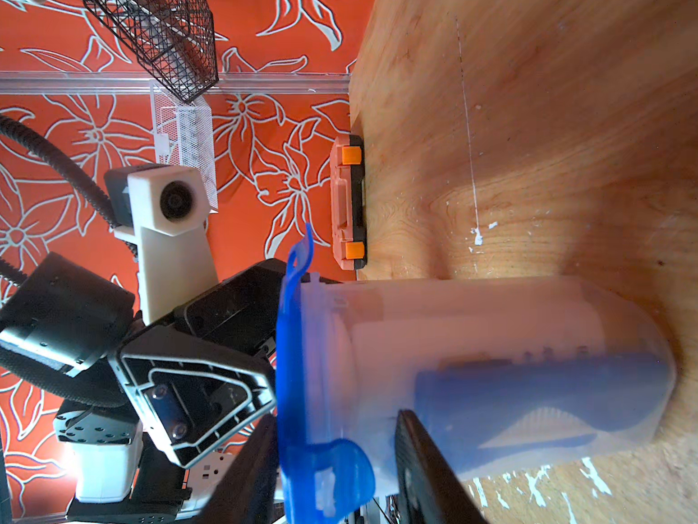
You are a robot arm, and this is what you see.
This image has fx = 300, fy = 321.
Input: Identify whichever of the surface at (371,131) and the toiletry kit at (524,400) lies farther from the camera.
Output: the surface at (371,131)
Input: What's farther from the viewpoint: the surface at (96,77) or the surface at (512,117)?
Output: the surface at (96,77)
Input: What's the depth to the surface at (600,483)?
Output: 0.152 meters
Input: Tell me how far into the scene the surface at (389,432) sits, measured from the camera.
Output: 0.096 meters
